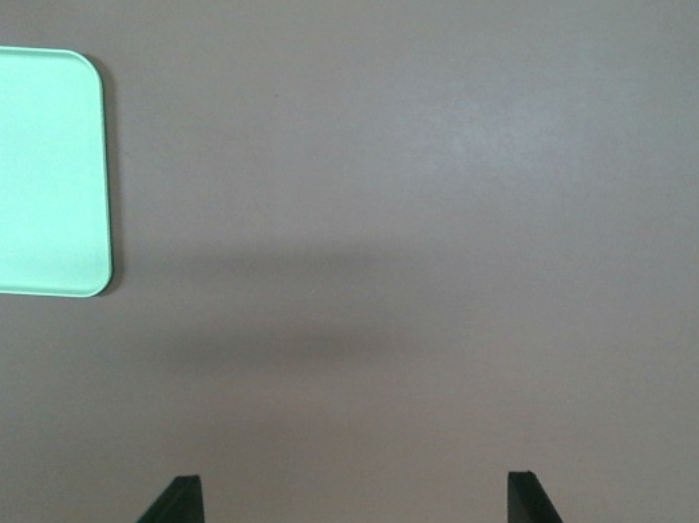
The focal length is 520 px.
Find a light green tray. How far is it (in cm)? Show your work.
Position in the image: (34, 217)
Edges: (35, 50), (35, 293)
Span in pixels = 293 - 50 = 243 px
Actual span ≈ 26.7 cm
Distance = focal length · actual span / span in pixels = 520 · 26.7 / 243 = 57.1 cm
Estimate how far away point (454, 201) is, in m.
0.569
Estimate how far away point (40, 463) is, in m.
0.651
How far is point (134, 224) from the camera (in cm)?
58.3
